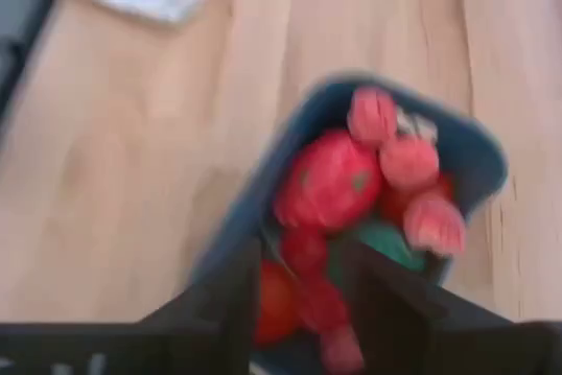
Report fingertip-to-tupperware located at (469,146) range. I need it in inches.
5
